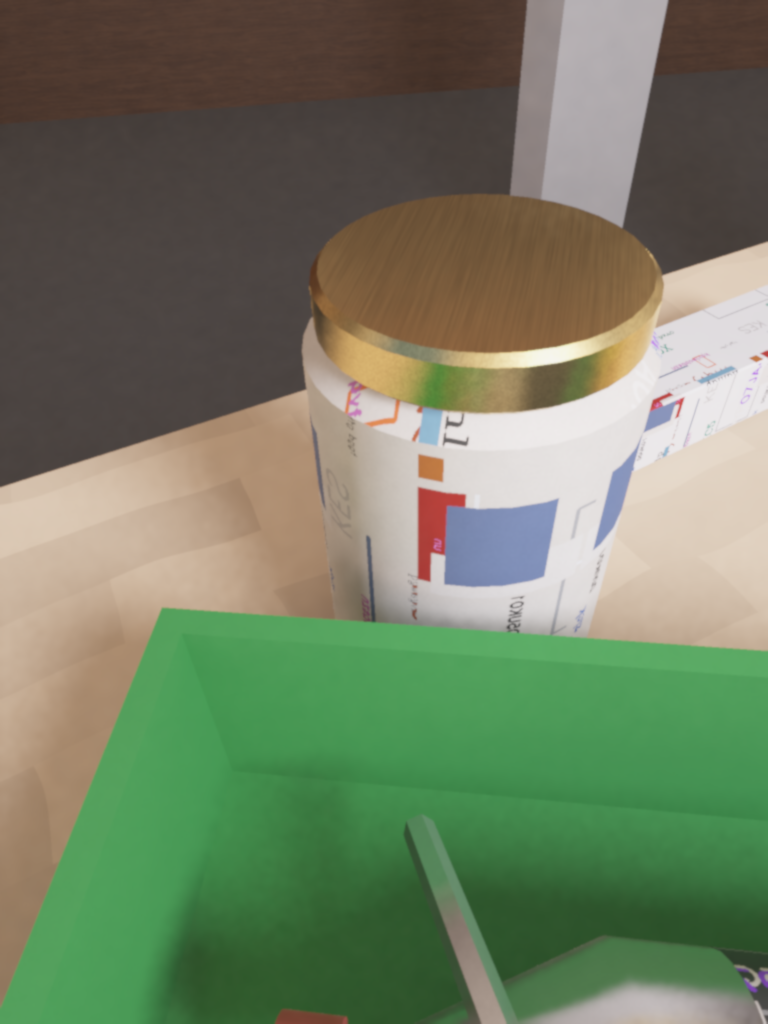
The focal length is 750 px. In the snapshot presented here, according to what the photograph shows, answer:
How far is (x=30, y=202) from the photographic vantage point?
8.451ft

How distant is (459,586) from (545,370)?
0.063 metres

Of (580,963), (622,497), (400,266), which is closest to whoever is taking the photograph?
(580,963)

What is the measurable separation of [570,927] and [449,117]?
132.77 inches

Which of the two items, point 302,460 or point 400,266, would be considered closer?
point 400,266

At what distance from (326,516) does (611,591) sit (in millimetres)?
129

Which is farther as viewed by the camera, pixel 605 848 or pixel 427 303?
pixel 605 848

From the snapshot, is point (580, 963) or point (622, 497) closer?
point (580, 963)

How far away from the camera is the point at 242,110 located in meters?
3.221

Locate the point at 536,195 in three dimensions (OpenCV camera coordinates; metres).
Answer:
(0.359, -0.745, 1.754)

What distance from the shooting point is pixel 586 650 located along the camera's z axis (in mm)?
174

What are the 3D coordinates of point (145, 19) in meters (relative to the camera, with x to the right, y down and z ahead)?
(-0.959, -1.980, 2.997)

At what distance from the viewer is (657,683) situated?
0.571ft

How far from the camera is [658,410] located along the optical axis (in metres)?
0.308

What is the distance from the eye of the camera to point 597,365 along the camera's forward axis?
151 mm

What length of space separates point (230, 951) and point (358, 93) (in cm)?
366.5

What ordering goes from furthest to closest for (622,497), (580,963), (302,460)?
(302,460) > (622,497) > (580,963)

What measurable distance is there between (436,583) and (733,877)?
119mm

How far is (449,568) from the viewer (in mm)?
183

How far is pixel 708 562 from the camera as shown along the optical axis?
0.956ft

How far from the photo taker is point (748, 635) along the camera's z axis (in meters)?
0.267

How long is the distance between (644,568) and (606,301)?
0.517ft

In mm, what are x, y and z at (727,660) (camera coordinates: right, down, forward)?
(79, 34, 171)
